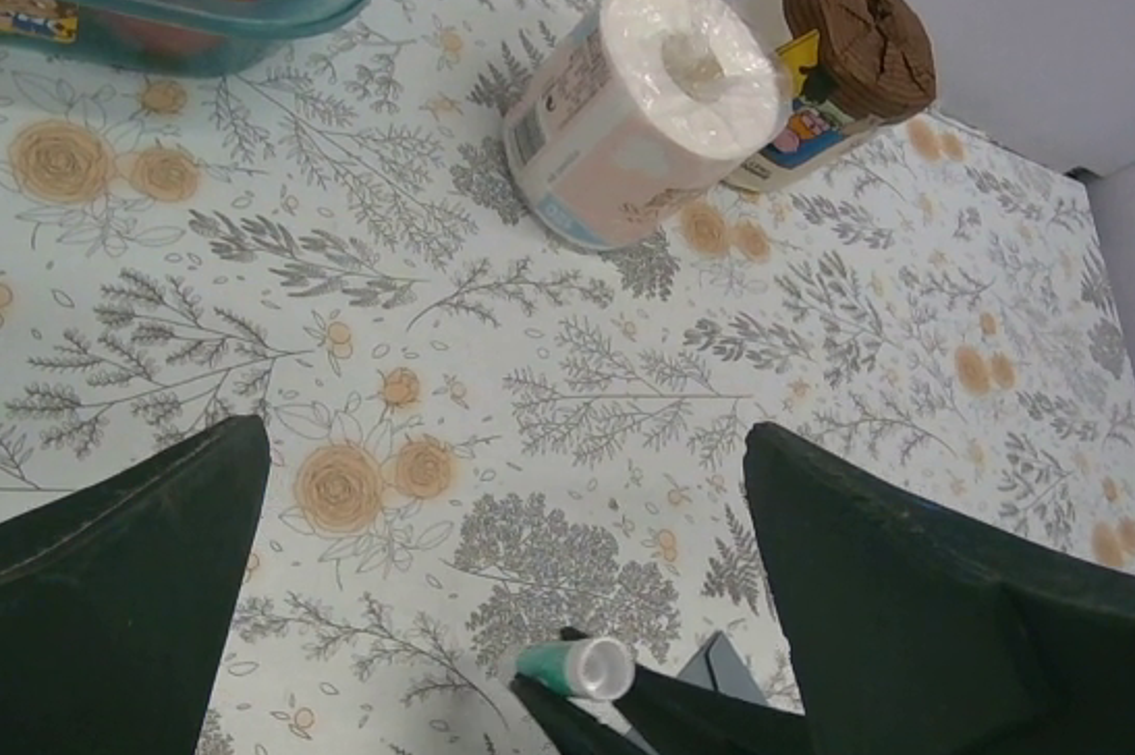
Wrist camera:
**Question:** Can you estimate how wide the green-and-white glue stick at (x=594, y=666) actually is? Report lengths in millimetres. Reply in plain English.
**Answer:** In reality, the green-and-white glue stick at (x=594, y=666) is 17 millimetres wide.

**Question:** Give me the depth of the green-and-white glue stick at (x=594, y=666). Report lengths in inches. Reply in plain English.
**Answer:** The z-distance from the camera to the green-and-white glue stick at (x=594, y=666) is 10.3 inches.

